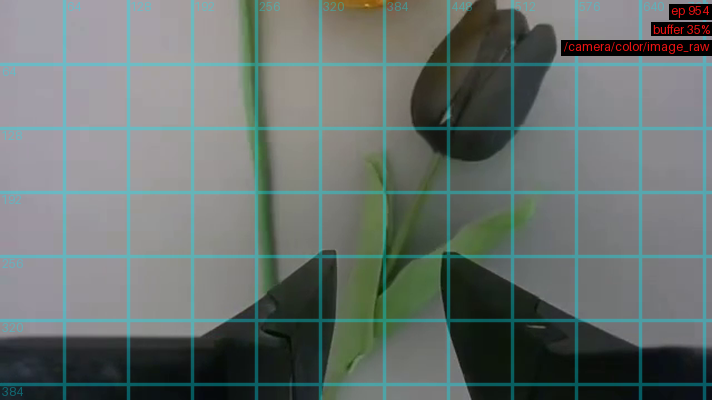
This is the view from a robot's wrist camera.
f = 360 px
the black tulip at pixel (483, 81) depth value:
10.2 cm
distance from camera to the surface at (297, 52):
13.4 cm
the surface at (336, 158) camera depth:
14.2 cm
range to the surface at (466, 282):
8.6 cm
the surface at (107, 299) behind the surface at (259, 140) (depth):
3.6 cm
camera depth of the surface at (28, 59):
15.4 cm
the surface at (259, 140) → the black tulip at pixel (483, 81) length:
8.8 cm
